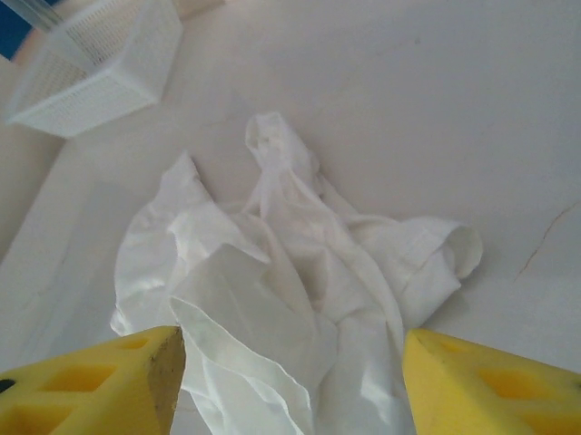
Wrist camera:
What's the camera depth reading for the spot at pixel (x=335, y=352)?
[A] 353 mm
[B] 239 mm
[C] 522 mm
B
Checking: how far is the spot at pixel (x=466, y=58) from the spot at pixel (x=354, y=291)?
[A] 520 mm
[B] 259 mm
B
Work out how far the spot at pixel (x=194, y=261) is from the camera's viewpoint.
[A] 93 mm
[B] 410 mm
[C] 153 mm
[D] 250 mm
D
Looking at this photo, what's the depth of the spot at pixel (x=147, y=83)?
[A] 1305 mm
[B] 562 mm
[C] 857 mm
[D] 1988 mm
B
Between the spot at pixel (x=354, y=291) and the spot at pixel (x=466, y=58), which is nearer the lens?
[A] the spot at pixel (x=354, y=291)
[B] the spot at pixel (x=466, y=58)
A
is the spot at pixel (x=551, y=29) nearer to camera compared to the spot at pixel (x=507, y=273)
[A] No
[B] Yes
A
